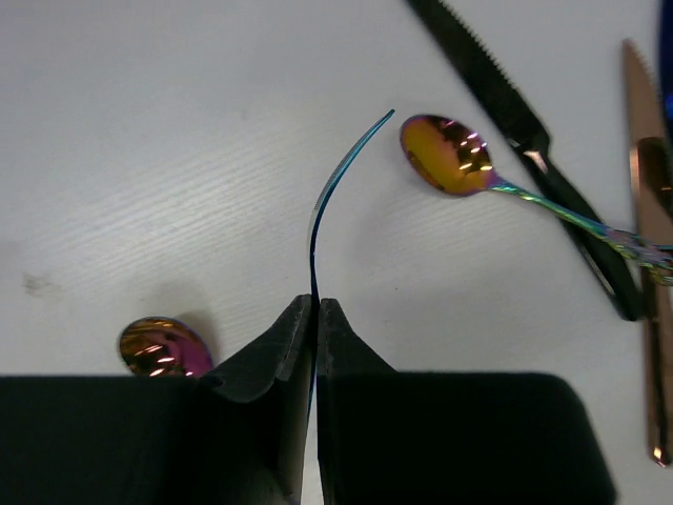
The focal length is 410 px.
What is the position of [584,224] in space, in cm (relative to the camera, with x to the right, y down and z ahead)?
(12.3, -1.7, 20.0)

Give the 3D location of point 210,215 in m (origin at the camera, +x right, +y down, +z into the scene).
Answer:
(-0.062, -0.023, 0.210)

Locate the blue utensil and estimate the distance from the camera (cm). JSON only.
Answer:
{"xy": [320, 205], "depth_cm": 20.9}

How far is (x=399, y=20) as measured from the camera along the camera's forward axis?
0.672 ft

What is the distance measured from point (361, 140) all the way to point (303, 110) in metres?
0.033

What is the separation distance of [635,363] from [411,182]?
0.149m

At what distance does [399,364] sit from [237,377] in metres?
0.149

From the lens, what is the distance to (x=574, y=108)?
20.5 cm

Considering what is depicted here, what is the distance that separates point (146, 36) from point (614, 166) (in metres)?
0.247

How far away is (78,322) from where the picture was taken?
213 millimetres

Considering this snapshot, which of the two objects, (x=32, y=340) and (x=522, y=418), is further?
(x=32, y=340)

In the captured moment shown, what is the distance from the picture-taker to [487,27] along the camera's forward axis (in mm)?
204

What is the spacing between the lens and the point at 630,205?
0.207 metres

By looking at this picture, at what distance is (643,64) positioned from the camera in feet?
0.659

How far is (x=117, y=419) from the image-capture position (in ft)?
0.103

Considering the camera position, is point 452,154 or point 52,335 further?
point 52,335

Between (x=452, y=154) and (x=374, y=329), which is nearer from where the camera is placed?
(x=452, y=154)

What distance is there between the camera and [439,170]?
0.191 meters
